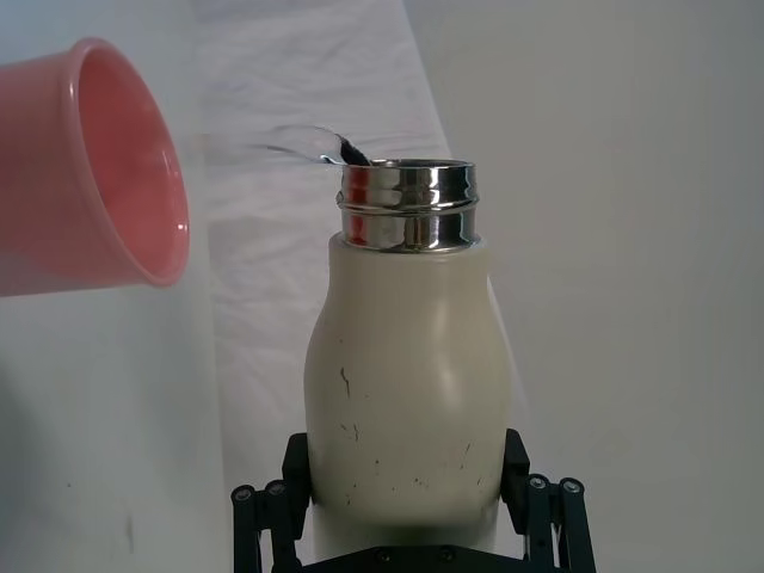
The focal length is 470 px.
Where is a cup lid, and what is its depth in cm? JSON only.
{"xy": [84, 168], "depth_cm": 10.1}
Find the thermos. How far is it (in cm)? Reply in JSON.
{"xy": [406, 406], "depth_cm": 13.9}
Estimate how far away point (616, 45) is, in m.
0.800
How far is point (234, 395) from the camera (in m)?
0.493
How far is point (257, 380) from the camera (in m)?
0.500
